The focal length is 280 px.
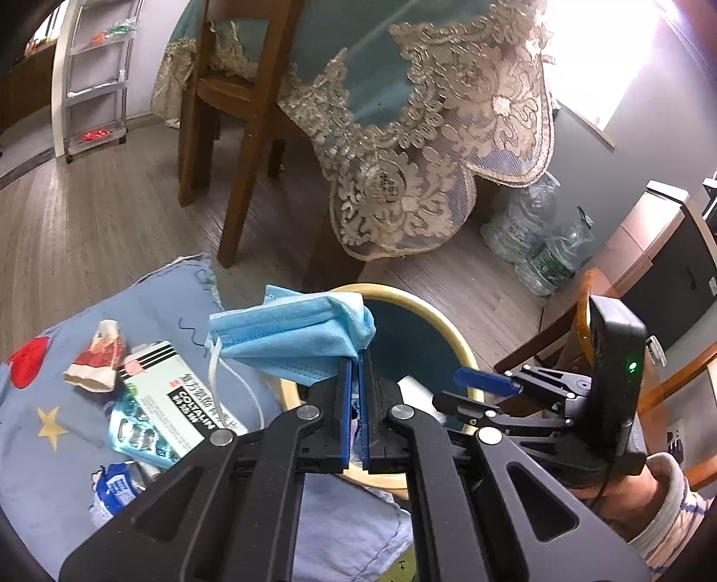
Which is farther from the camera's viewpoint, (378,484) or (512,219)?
(512,219)

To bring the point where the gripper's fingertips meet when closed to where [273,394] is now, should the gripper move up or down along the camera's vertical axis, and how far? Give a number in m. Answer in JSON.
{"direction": "down", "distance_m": 0.073}

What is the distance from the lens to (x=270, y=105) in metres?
0.368

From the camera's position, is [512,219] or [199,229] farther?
[512,219]

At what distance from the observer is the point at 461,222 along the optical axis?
32.1 cm

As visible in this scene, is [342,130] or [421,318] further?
[421,318]

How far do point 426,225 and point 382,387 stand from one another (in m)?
0.278

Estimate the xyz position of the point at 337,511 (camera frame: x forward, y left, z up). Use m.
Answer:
(0.206, 0.017, -0.211)

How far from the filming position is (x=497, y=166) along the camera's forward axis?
0.779 feet

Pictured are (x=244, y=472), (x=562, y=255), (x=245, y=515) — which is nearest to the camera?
(x=245, y=515)

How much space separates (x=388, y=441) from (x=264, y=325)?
2.80 inches

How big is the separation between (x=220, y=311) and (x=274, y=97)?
35.3cm

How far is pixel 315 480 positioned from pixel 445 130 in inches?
14.45

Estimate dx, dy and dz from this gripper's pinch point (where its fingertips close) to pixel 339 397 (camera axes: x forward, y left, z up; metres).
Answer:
(-0.045, 0.005, 0.001)

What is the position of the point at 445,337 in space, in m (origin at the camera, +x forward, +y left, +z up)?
(0.380, -0.130, -0.064)

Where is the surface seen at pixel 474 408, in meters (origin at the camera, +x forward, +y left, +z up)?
(0.175, -0.087, -0.083)

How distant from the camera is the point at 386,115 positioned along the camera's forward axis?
0.845 ft

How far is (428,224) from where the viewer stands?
1.080ft

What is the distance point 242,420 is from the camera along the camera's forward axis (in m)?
0.234

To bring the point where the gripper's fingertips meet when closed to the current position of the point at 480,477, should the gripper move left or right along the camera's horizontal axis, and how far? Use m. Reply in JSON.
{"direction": "right", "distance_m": 0.033}

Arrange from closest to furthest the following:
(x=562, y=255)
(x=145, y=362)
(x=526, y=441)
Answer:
(x=526, y=441) → (x=145, y=362) → (x=562, y=255)

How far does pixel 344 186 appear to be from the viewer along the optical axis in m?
0.353

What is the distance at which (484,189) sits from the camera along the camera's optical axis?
1.276 m

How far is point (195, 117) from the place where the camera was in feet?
1.716

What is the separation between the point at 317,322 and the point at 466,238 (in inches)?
48.31

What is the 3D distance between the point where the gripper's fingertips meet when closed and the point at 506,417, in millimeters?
115

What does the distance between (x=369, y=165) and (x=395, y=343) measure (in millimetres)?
272
